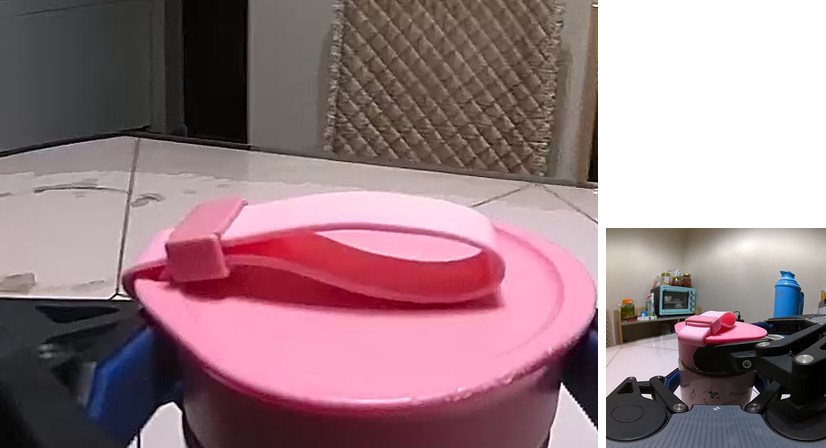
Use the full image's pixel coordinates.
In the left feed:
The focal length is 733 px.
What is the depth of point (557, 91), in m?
1.291
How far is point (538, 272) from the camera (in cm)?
13.9
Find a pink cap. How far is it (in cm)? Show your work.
Pixel: (367, 368)
Edges: (174, 353), (567, 353)
Size in pixels = 567 - 174 = 393 px
Physical size ≈ 6.4 cm
Distance from the camera = focal length · physical size / size in pixels = 733 · 6.4 / 393 = 11.9 cm
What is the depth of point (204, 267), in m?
0.130
